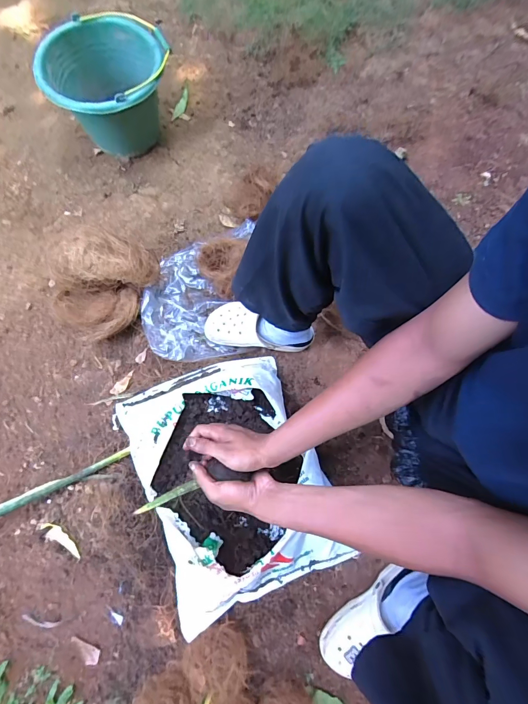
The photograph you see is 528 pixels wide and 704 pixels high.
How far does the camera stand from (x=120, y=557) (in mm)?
640

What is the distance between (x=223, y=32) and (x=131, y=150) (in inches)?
20.86

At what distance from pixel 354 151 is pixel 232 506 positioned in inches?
17.39

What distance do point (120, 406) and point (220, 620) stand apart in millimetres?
441

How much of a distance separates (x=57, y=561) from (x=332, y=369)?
0.676m

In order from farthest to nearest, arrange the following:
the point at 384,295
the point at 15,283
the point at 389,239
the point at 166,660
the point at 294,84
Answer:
the point at 294,84 > the point at 15,283 > the point at 166,660 > the point at 384,295 > the point at 389,239

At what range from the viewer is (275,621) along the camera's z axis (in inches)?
24.05

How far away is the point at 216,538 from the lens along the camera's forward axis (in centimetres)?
63.1

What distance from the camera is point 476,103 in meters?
0.995

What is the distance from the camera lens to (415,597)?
0.502 metres

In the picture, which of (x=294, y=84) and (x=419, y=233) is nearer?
(x=419, y=233)

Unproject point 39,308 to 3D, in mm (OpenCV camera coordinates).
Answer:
(-534, -104, 796)

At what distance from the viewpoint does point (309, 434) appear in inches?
17.49

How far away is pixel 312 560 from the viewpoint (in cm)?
63.2

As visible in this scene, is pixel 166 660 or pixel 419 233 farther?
pixel 166 660

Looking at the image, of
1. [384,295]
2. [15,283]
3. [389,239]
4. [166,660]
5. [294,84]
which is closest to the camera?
[389,239]

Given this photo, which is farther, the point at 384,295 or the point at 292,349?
the point at 292,349

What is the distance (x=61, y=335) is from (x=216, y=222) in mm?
465

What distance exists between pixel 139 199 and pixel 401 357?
31.97 inches

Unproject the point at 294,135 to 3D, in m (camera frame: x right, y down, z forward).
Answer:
(0.091, -0.634, 0.983)

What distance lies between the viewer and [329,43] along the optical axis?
105.1cm

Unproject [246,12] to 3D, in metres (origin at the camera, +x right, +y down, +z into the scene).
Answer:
(-0.057, -1.108, 1.095)

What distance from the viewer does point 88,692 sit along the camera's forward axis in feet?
1.915
